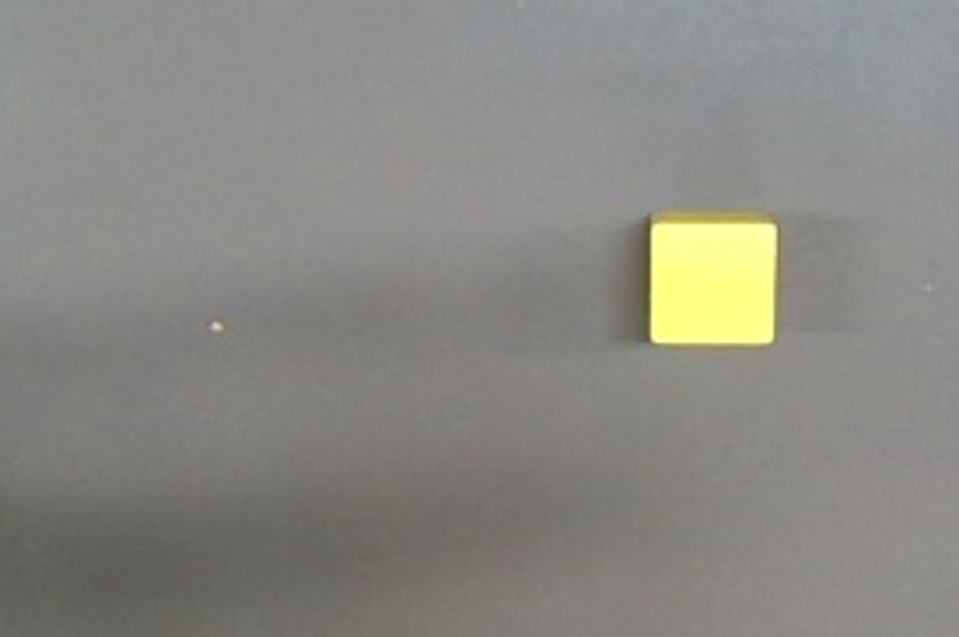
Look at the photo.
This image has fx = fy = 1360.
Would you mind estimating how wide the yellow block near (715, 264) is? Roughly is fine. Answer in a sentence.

The real-world width of the yellow block near (715, 264) is close to 5 cm.

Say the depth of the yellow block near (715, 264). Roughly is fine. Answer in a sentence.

The distance from the camera to the yellow block near (715, 264) is 54 cm.

